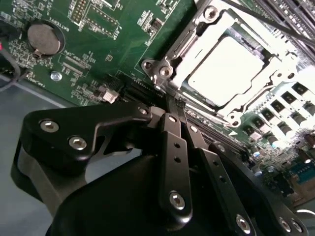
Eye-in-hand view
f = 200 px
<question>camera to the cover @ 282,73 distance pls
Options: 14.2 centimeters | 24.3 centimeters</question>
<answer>14.2 centimeters</answer>
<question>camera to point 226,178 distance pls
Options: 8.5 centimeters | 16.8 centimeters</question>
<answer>8.5 centimeters</answer>
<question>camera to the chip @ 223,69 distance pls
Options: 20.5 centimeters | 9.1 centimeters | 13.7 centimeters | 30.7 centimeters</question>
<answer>13.7 centimeters</answer>
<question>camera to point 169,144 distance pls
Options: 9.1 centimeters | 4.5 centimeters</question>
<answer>9.1 centimeters</answer>
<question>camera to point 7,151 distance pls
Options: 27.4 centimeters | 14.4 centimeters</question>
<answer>14.4 centimeters</answer>
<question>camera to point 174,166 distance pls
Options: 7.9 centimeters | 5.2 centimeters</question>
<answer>7.9 centimeters</answer>
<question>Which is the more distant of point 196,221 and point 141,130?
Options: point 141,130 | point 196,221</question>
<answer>point 141,130</answer>
